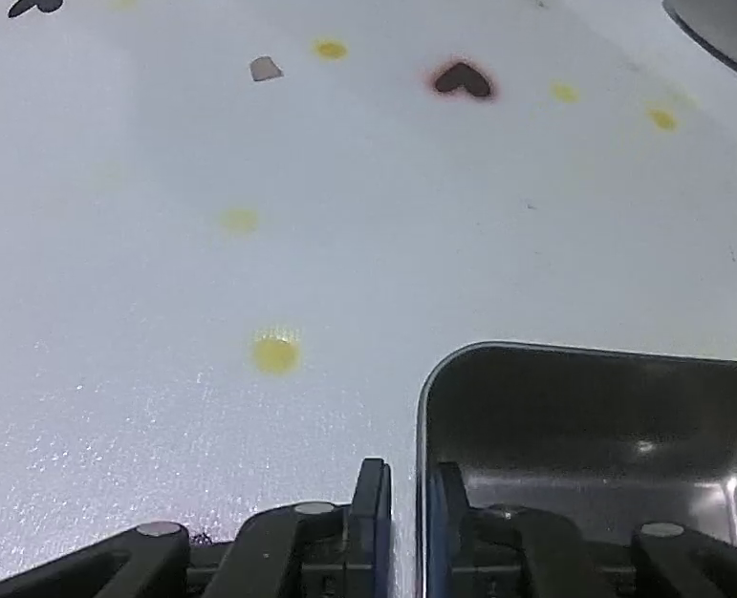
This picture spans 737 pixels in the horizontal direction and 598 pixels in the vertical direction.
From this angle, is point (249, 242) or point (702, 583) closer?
point (702, 583)

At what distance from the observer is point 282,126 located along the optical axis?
27.9 cm

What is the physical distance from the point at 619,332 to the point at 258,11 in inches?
8.70

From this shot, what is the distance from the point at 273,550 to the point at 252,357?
0.441 feet

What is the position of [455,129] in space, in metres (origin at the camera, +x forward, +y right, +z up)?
(0.291, 0.036, 0.071)

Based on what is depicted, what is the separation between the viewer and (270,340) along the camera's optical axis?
0.742 ft

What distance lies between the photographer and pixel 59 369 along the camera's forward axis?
21.0cm

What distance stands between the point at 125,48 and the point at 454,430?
0.748 feet

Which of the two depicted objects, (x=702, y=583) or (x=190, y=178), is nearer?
(x=702, y=583)

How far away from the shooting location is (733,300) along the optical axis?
0.262 m

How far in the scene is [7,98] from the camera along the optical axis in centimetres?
27.2

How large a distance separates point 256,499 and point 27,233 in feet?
0.419

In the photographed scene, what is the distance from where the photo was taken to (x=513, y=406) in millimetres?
185

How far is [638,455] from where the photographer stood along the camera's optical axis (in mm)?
200

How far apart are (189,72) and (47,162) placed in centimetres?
7.5

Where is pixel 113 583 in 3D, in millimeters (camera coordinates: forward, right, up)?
(79, -32, -34)

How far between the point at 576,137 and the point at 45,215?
0.221 metres

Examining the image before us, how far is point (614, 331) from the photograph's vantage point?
0.245 meters

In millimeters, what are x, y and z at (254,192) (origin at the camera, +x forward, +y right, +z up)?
(258, -42, 39)

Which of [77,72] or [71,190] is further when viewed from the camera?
[77,72]

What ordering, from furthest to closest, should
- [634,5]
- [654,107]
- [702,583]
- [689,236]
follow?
[634,5], [654,107], [689,236], [702,583]

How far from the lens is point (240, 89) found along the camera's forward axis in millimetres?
288

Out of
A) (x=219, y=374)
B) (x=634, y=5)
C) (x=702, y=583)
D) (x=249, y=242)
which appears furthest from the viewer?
(x=634, y=5)
